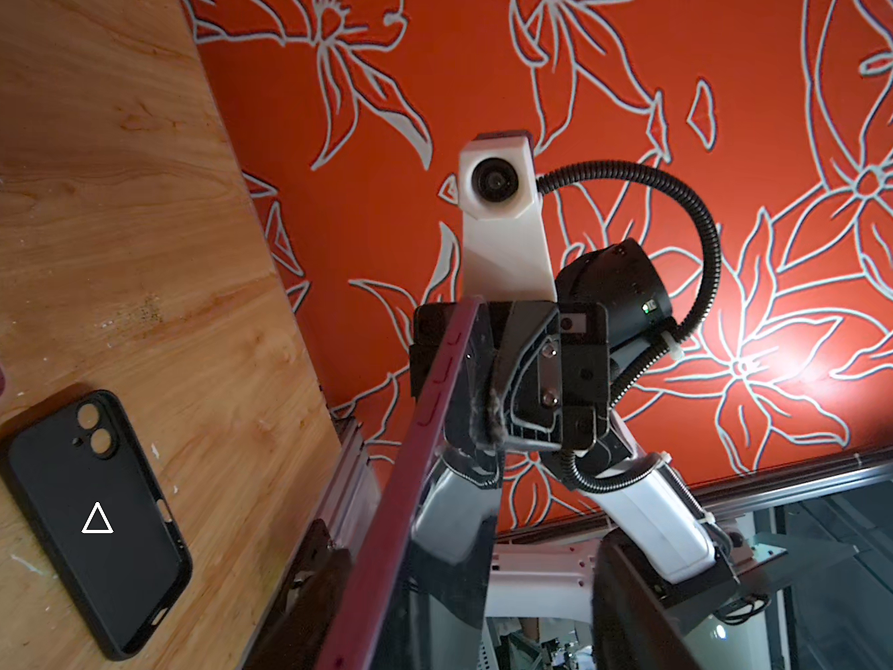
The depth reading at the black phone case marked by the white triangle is 28.4 cm.
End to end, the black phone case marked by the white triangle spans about 15.1 cm.
